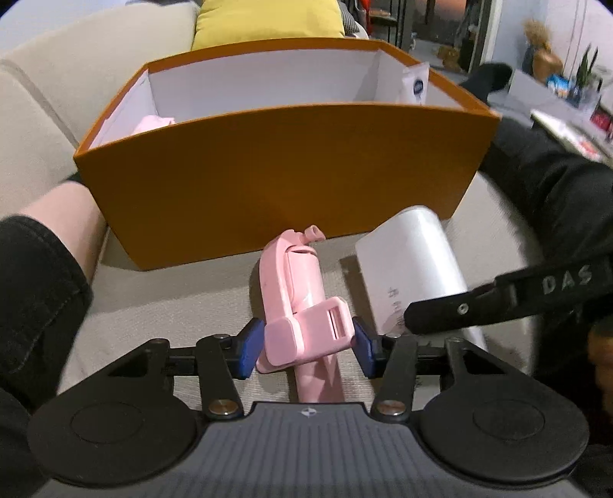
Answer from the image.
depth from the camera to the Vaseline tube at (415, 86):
7.4 inches
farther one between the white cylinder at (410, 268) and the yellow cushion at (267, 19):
the yellow cushion
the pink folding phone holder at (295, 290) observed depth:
6.6 inches
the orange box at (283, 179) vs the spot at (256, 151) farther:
the orange box at (283, 179)
